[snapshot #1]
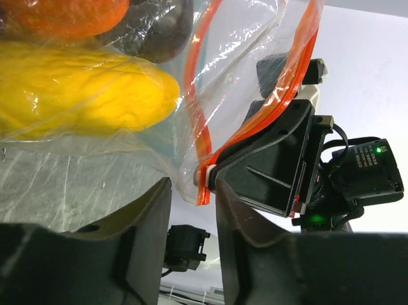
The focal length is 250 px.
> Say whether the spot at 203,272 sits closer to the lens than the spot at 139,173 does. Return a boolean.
false
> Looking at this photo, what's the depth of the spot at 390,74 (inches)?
Roughly 29.8 inches.
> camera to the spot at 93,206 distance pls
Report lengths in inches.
Around 13.1 inches.
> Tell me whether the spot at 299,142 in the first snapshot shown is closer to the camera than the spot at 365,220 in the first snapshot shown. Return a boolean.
true
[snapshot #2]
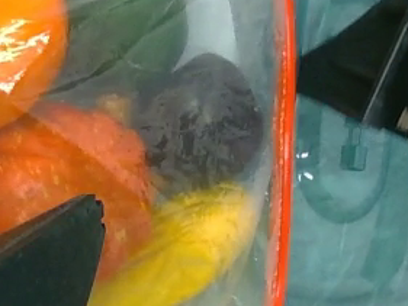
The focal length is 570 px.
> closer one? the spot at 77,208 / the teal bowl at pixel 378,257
That's the spot at 77,208.
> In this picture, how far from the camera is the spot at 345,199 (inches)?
The spot at 345,199 sits about 16.9 inches away.
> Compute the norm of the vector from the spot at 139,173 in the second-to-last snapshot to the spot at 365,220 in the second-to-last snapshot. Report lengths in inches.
I'd say 27.1 inches.
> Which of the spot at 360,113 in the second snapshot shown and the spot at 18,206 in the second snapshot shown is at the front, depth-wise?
The spot at 18,206 in the second snapshot shown is closer to the camera.
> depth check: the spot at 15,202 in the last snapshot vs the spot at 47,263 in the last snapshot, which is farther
The spot at 15,202 in the last snapshot is the farther one.
